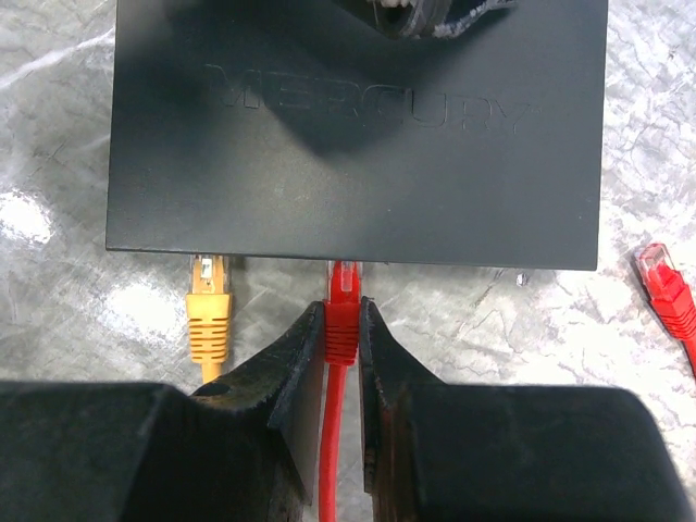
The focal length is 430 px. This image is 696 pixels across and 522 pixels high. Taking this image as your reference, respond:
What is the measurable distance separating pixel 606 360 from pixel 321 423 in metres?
0.12

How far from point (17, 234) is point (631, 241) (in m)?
0.23

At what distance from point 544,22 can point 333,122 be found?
0.269 feet

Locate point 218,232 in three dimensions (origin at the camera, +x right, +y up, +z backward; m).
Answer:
(-0.041, 0.008, -0.127)

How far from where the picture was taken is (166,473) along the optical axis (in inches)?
1.44

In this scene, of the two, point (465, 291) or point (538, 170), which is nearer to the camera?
point (538, 170)

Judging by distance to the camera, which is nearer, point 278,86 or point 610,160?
point 278,86

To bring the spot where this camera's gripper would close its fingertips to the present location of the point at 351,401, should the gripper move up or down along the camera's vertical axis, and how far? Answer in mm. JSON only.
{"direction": "down", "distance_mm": 35}

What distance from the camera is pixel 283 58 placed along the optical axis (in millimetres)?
128

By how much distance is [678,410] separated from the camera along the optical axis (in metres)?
0.18

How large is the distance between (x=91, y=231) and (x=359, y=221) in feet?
0.29

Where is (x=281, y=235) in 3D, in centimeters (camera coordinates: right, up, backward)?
(-2.3, 0.7, -12.9)

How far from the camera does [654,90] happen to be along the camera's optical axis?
0.18 meters

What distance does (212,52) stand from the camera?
12.5 centimetres

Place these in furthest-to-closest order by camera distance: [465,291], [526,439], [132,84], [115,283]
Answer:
[465,291] → [115,283] → [132,84] → [526,439]

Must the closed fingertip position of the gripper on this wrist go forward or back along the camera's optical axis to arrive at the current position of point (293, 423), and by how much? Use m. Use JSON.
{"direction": "back", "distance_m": 0.071}

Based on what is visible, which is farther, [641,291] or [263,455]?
[641,291]

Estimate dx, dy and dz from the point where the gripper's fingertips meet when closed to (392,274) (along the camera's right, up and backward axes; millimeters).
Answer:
(19, 13, -12)

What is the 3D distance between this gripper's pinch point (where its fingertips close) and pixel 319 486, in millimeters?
64

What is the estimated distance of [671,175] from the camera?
0.604ft

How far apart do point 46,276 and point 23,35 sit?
78 mm

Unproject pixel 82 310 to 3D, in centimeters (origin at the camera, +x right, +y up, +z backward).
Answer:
(-9.1, -1.7, -14.1)

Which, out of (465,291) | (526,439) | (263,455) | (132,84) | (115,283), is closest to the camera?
(526,439)

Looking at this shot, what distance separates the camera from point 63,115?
0.14 metres

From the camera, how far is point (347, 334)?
0.14m

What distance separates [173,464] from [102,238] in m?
0.13

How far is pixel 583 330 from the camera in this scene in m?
0.18
